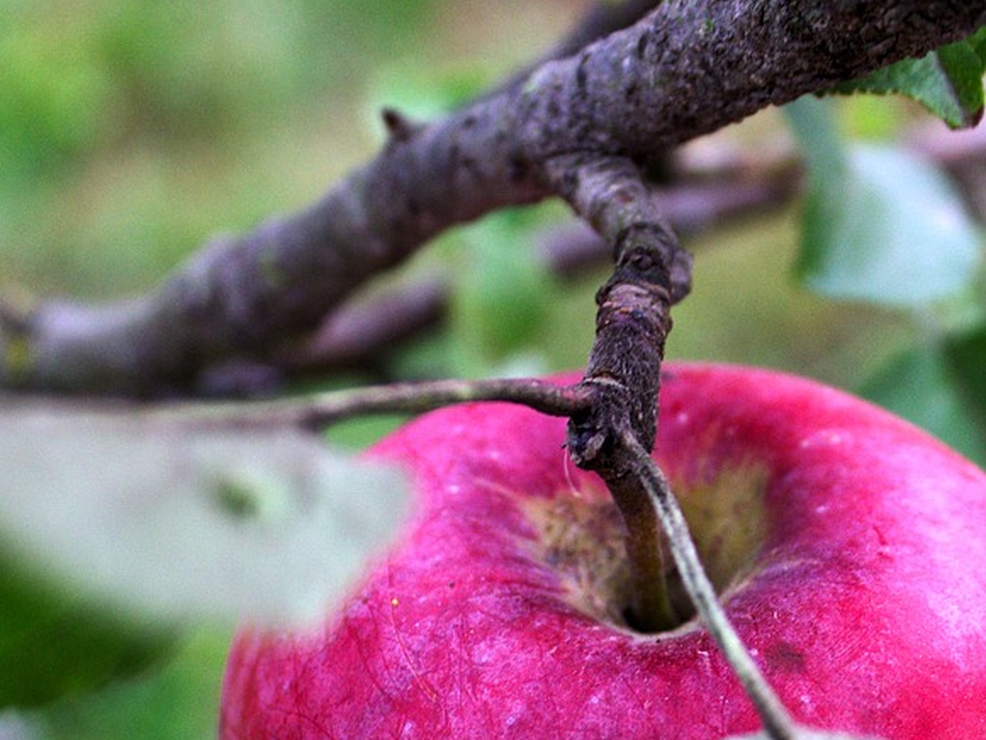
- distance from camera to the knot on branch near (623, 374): 0.19 meters
